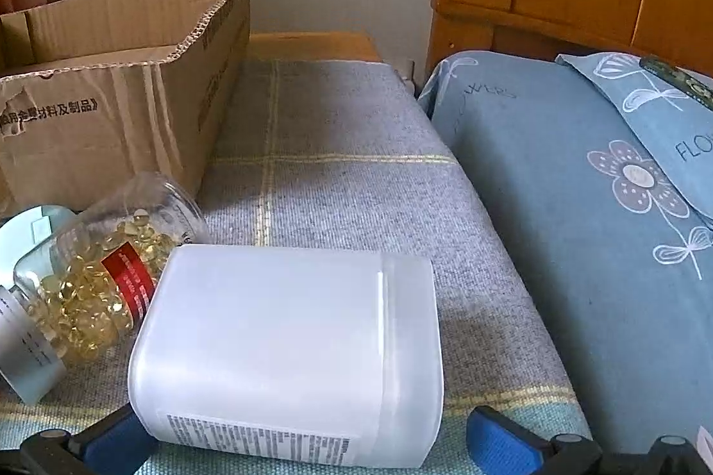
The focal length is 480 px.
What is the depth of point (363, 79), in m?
0.342
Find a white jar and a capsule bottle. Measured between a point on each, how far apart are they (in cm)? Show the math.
White jar: at (286, 351), depth: about 12.5 cm
Capsule bottle: at (100, 281), depth: about 14.9 cm
Offset across the image: about 6.7 cm
Depth offset = 14.9 - 12.5 = 2.4 cm
Straight-line distance = sqrt(offset across the image^2 + depth offset^2) = sqrt(6.7^2 + 2.4^2) = 7.1 cm
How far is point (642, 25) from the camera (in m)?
0.600
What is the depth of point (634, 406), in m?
0.277
